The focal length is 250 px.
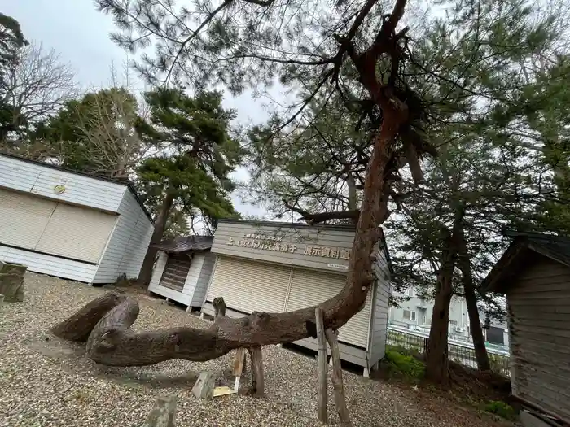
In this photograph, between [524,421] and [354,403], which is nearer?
[354,403]

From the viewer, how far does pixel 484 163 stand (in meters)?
4.14

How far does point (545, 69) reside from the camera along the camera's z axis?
10.7ft

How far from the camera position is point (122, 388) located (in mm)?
2652

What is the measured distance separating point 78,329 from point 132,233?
25.6ft

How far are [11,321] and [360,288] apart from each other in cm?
525

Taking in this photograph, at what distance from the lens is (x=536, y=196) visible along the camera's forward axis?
12.8 ft

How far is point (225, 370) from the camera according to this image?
388cm

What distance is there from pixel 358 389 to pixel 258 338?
2710mm

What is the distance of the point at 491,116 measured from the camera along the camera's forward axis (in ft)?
11.2

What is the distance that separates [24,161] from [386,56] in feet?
36.9

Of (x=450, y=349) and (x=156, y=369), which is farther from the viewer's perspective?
(x=450, y=349)

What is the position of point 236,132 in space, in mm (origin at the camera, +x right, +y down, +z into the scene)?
(-982, -1634, 5008)

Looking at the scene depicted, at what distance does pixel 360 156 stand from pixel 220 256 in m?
5.88

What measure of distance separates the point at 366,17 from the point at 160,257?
10.7 m

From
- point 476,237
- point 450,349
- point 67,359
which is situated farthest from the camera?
point 450,349

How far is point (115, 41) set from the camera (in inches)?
121

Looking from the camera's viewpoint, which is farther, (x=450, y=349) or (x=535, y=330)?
(x=450, y=349)

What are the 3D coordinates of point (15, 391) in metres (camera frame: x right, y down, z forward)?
(-2.41, 1.59, 2.21)

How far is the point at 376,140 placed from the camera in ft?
11.9

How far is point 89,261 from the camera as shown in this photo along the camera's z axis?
8.40 meters

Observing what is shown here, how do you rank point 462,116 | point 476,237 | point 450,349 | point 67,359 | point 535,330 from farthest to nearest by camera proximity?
point 450,349
point 476,237
point 535,330
point 462,116
point 67,359

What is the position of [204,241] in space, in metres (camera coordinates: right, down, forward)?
(-3.22, 1.14, 9.92)
